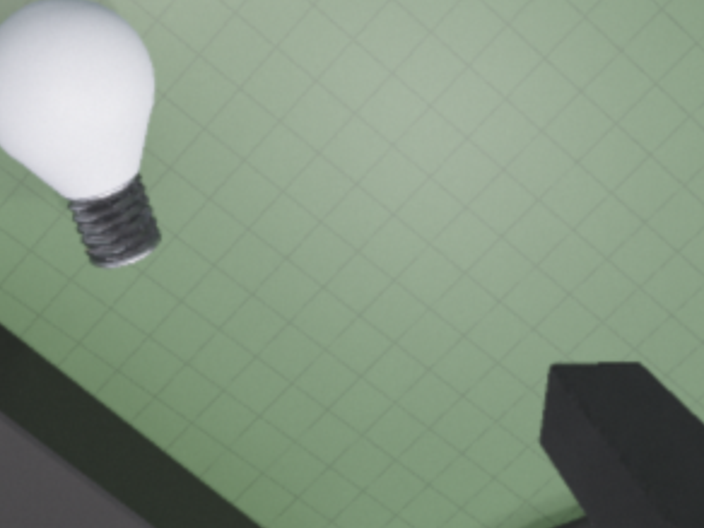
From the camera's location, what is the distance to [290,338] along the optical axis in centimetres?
21.3

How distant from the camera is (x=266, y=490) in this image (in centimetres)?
22.7

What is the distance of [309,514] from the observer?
0.232 meters

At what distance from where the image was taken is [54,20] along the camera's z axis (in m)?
0.154

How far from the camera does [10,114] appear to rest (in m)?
0.154

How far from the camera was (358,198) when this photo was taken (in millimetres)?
203

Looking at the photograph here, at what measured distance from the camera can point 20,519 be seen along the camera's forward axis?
0.182 metres
